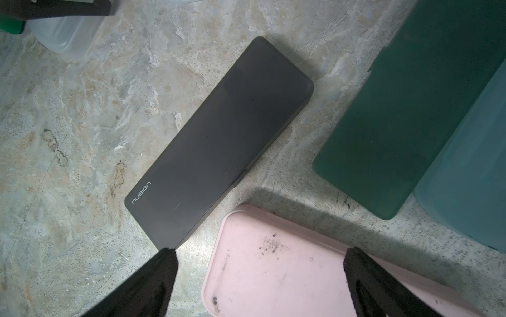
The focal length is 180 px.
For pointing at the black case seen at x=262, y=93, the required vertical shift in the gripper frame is up.
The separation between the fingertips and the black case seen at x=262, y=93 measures 0.120 meters.
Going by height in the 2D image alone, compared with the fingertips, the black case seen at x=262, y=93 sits higher.
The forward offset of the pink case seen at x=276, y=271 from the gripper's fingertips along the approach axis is 0.025 meters.
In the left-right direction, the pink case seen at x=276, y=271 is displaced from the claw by 0.017 meters to the right.
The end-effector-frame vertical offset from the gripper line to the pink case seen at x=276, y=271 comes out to 0.049 meters down.
